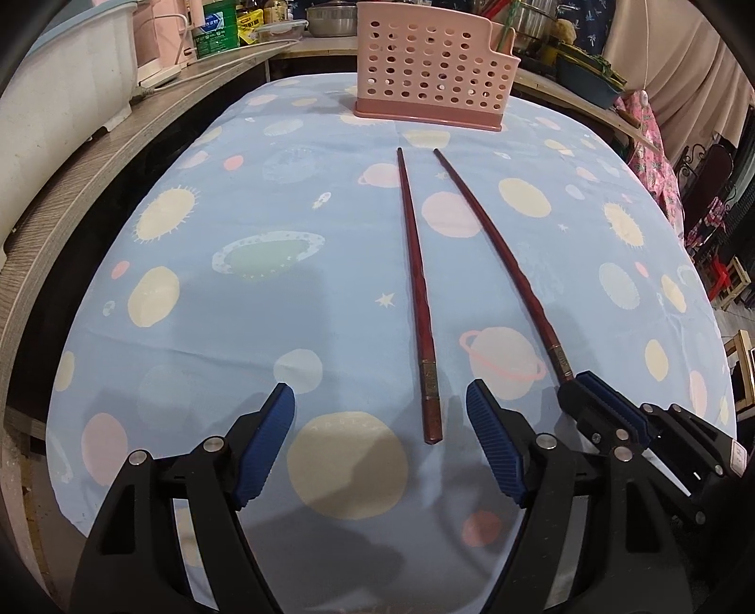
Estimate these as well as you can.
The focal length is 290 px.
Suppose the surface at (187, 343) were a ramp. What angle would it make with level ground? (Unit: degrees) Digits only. 0
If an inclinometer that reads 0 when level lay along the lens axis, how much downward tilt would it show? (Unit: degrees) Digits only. 60
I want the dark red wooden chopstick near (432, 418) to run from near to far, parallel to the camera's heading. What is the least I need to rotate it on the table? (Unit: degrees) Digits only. 7
